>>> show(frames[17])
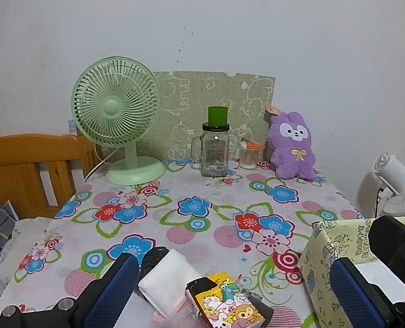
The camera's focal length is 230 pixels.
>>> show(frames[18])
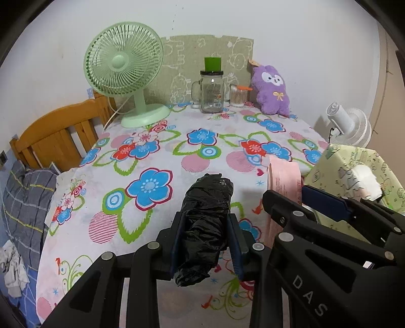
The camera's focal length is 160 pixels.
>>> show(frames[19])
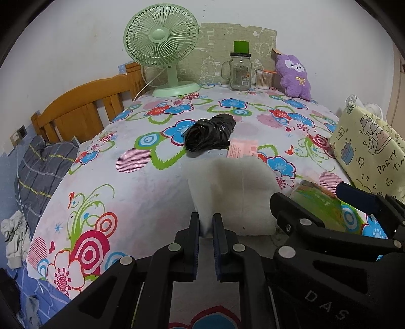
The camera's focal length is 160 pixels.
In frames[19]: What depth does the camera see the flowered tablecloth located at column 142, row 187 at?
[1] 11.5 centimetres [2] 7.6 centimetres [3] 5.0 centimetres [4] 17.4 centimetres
[4] 17.4 centimetres
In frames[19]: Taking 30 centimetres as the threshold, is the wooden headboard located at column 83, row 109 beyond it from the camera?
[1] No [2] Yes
[2] Yes
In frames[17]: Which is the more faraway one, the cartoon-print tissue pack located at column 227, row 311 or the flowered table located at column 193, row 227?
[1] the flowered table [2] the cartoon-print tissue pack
[1] the flowered table
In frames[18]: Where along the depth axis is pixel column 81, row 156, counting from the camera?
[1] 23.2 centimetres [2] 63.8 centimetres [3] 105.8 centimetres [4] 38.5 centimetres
[2] 63.8 centimetres
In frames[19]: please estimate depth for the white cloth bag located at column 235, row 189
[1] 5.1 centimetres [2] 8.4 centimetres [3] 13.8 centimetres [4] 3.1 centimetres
[3] 13.8 centimetres
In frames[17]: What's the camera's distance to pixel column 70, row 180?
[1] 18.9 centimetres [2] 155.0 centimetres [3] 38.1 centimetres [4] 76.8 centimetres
[4] 76.8 centimetres
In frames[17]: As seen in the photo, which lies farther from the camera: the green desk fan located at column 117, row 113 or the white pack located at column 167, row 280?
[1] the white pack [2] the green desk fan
[2] the green desk fan
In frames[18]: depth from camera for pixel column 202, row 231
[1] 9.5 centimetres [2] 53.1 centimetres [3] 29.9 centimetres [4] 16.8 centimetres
[1] 9.5 centimetres
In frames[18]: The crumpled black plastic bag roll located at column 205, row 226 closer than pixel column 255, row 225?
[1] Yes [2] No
[1] Yes
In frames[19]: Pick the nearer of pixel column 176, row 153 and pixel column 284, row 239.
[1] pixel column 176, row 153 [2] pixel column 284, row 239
[2] pixel column 284, row 239
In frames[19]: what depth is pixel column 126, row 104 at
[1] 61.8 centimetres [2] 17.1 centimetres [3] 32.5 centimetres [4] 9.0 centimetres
[1] 61.8 centimetres
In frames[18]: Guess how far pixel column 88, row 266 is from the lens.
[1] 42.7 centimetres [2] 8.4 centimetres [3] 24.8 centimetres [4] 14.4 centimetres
[4] 14.4 centimetres
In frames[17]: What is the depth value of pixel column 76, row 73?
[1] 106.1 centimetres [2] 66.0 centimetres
[2] 66.0 centimetres
